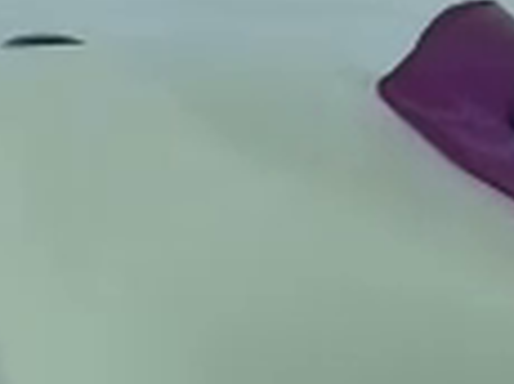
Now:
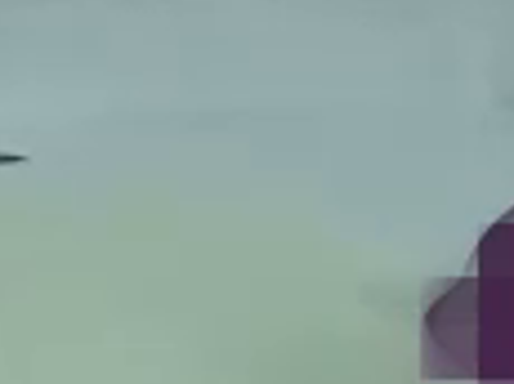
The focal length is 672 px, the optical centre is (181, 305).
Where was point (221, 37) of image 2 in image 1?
out of view
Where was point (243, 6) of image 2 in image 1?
out of view
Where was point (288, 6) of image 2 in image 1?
out of view
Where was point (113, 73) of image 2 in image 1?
out of view
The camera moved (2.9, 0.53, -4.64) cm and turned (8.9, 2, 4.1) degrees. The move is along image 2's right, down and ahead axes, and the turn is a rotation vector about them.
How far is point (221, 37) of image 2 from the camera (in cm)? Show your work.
Same point in image 1: out of view, so can't triangulate
Depth ~ 71.7 cm
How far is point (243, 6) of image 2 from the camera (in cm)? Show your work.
Same point in image 1: out of view, so can't triangulate
Depth ~ 71.1 cm
